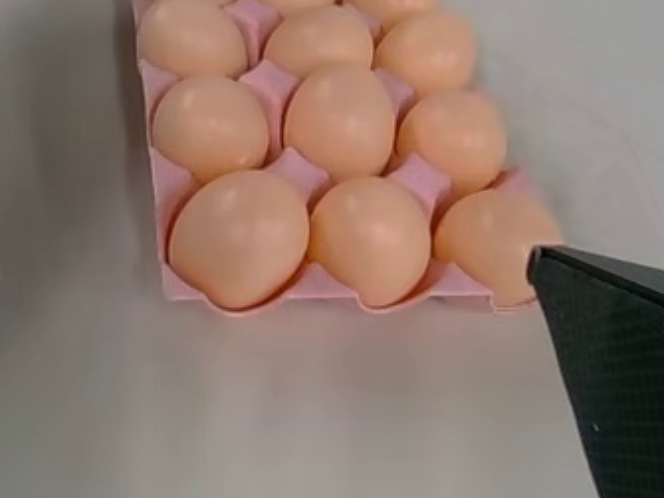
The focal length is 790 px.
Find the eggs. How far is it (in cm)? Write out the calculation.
Position in the image: (341, 122)
Endpoints: (284, 123), (395, 123)
Size in pixels = 395 − 284 = 111 px
Actual size ≈ 4.3 cm
Distance from the camera = focal length × actual size / size in pixels = 790 × 4.3 / 111 = 30.6 cm
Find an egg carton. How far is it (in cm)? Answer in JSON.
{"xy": [167, 258], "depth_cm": 25.2}
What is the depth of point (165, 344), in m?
0.259
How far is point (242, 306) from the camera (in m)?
0.246
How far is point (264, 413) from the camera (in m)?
0.247
